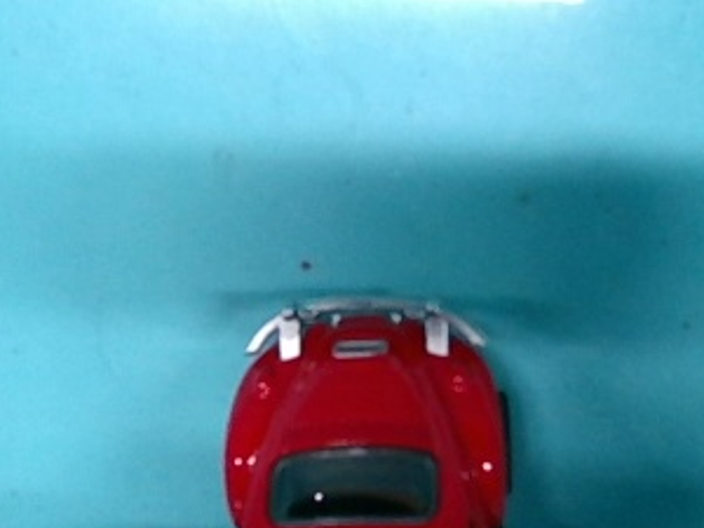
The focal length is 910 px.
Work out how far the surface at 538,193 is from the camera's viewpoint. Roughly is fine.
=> 16 cm or so.
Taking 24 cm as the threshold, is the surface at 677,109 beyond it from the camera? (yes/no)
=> no
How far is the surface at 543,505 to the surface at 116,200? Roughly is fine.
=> roughly 10 cm
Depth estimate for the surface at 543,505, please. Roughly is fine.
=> The depth is 17 cm.
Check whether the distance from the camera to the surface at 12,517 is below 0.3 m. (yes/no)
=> yes
